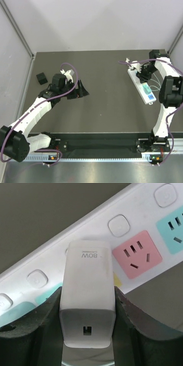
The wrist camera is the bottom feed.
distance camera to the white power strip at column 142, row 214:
15.2 cm.
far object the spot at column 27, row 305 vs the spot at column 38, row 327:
The spot at column 27, row 305.
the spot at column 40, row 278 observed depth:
17.3 cm.
